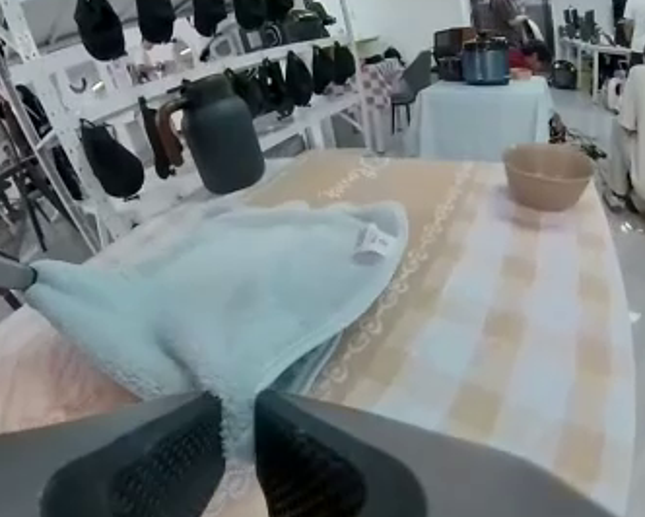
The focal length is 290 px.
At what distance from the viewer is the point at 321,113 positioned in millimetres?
1657

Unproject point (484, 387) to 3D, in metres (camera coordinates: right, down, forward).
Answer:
(0.112, 0.086, 0.188)

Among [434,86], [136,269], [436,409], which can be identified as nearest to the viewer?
[436,409]

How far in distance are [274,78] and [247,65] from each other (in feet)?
0.524

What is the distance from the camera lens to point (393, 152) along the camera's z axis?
2630 mm

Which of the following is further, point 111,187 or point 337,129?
point 337,129

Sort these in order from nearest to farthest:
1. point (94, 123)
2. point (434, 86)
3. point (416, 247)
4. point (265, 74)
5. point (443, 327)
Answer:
point (443, 327) < point (416, 247) < point (94, 123) < point (265, 74) < point (434, 86)

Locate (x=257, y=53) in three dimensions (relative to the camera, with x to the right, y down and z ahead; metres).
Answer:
(-0.250, -0.932, 1.130)

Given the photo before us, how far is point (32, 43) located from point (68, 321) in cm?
88.3

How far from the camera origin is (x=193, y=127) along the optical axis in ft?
1.498

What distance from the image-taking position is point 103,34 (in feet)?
1.822

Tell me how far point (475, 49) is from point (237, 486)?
1.940 m

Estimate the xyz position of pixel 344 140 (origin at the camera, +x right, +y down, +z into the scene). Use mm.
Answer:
(240, -1097, 2680)

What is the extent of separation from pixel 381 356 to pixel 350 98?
2.121 m

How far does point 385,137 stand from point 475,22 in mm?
3847

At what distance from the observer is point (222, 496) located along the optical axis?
14.6cm

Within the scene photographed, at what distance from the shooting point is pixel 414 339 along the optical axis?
229mm

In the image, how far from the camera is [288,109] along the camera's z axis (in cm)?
131.7

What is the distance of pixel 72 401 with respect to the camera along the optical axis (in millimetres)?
198

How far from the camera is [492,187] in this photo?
0.386m

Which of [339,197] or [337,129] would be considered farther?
[337,129]

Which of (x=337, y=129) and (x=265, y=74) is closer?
(x=265, y=74)

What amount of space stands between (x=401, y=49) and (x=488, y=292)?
574.1cm
